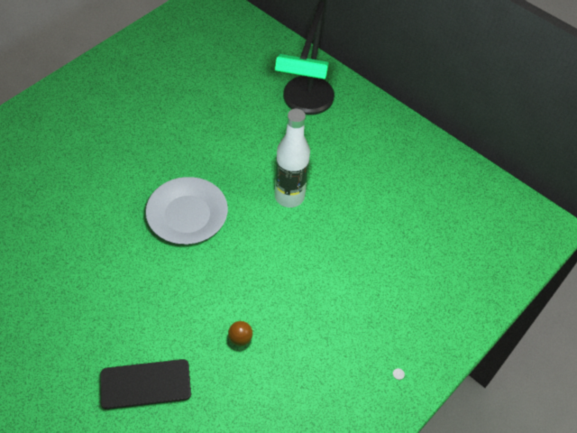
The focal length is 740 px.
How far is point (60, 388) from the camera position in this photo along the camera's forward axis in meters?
1.202

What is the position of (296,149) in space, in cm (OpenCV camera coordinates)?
(1.3, -11.9, 130.2)

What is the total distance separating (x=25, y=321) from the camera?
126.6cm

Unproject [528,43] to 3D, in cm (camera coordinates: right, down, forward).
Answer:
(42.1, -30.3, 131.1)

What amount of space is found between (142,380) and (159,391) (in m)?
0.035

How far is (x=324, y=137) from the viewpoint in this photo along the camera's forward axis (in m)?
1.537

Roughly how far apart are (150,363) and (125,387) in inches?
2.22

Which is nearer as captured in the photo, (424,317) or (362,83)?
(424,317)

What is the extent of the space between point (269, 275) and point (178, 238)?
184mm

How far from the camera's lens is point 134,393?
119.5cm

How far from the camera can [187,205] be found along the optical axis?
4.652 feet

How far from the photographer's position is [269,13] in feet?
5.847

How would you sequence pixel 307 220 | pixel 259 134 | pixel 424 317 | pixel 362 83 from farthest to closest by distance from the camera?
pixel 362 83
pixel 259 134
pixel 307 220
pixel 424 317

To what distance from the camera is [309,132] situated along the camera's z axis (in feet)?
5.064

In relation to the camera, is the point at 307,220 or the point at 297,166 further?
the point at 307,220

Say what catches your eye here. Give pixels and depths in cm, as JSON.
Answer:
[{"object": "plate", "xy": [187, 210], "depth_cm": 141.1}, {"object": "bottle", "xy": [292, 162], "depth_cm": 131.8}, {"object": "phone", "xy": [145, 383], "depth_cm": 120.6}, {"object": "ball", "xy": [240, 333], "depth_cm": 123.1}]

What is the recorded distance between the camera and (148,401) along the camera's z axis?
46.81 inches

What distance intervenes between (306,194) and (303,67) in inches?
10.64
